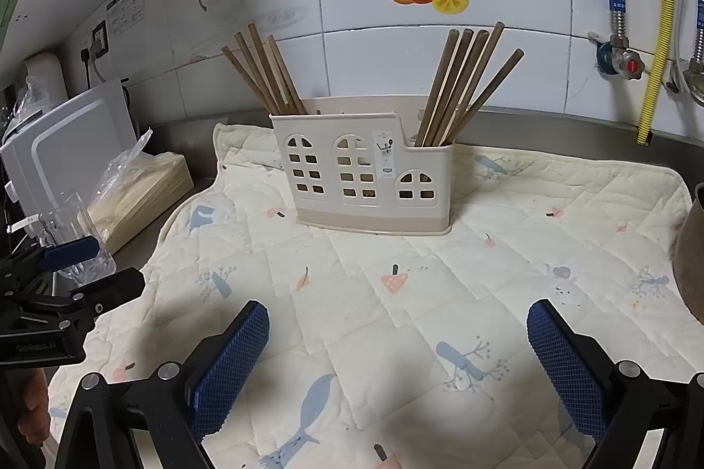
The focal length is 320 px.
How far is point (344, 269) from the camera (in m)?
0.324
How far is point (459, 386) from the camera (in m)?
0.210
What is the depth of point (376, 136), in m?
0.303
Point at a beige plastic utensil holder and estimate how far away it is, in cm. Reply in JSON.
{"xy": [354, 168], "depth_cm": 32.9}
